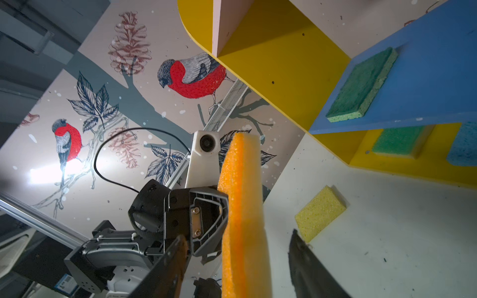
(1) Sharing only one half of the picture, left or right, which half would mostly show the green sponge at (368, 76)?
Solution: right
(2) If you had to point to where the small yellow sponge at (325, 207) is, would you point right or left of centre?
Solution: right
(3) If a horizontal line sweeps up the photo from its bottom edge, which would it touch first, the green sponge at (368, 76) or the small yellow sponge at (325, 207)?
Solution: the small yellow sponge
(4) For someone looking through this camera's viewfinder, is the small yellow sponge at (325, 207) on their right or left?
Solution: right
